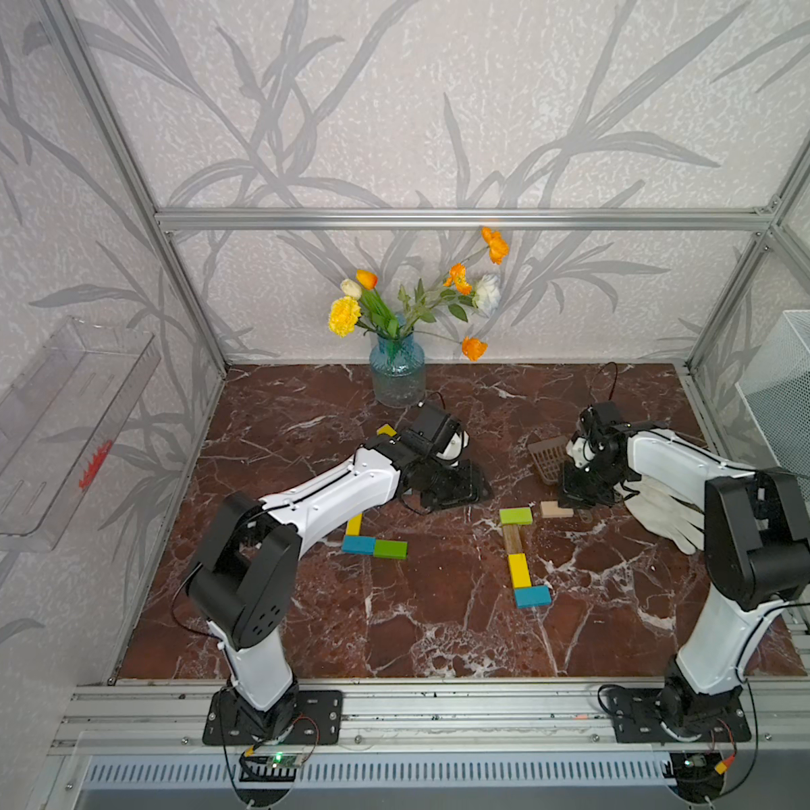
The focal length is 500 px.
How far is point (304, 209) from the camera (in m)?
0.97
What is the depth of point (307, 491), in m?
0.54
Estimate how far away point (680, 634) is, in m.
0.83
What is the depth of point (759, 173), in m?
0.92
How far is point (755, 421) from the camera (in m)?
0.87
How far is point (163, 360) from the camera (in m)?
1.03
